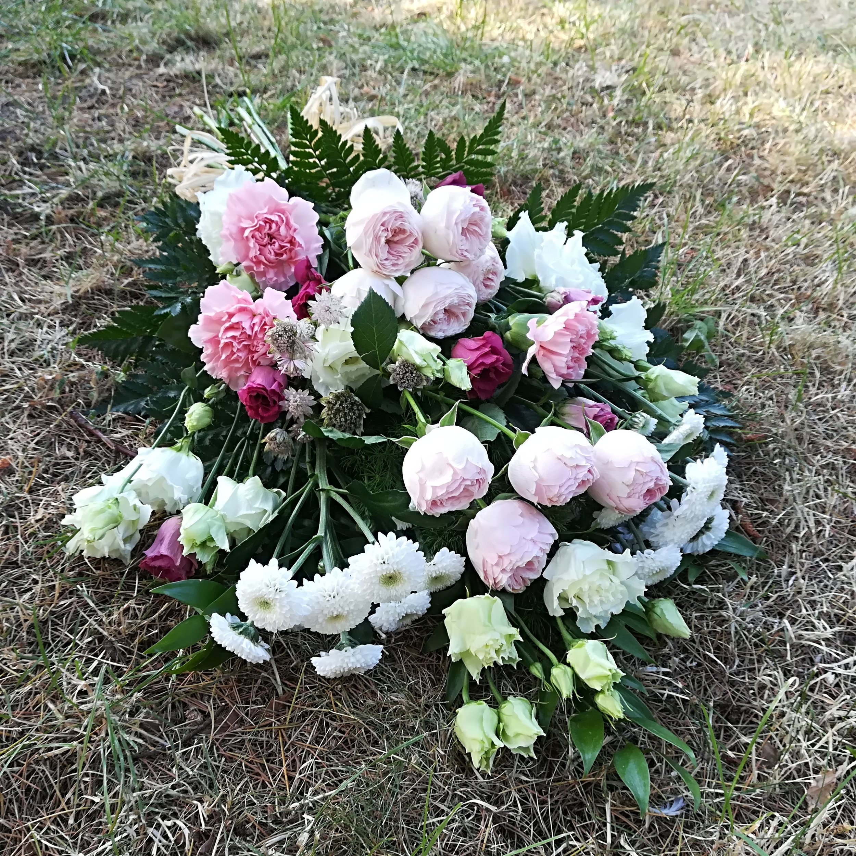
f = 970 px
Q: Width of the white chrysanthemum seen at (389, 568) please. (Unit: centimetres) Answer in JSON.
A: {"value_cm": 4.3}
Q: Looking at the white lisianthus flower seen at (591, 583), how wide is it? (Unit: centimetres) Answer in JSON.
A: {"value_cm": 6.2}
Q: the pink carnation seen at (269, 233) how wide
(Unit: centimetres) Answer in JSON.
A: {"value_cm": 7.3}
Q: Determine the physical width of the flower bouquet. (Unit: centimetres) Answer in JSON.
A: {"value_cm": 45.6}
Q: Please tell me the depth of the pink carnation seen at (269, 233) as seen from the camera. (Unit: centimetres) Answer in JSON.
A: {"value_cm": 68.2}
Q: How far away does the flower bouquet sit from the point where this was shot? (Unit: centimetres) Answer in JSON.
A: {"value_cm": 63.4}
